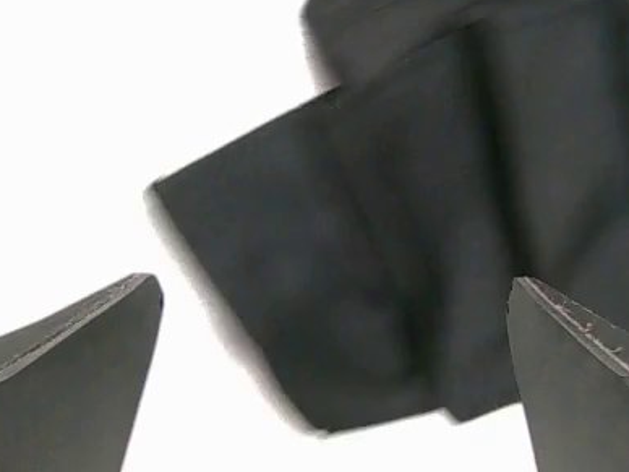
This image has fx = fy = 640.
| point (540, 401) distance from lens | 0.122 metres |
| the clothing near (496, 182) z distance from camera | 0.318 metres |
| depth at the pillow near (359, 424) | Pillow not found |
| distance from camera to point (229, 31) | 0.310 metres |
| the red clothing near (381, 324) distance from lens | Not visible |
